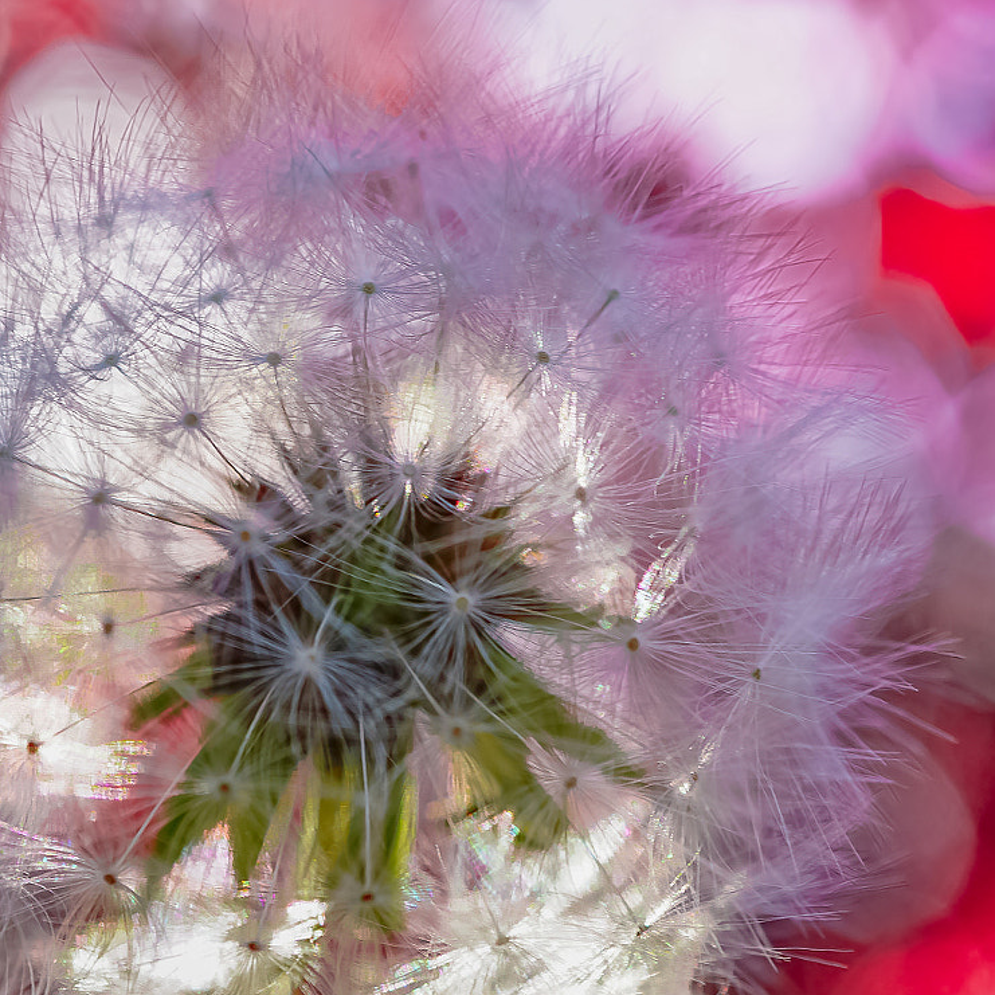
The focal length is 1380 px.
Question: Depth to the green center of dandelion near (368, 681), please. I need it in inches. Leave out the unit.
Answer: 2.0

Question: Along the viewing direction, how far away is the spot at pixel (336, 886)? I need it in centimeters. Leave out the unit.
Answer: 5.2

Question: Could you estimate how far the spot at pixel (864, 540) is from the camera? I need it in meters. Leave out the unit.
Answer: 0.058

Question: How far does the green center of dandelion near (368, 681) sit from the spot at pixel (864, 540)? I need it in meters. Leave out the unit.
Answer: 0.022

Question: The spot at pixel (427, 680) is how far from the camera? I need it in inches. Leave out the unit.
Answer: 2.0

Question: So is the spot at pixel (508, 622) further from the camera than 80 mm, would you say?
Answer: No.

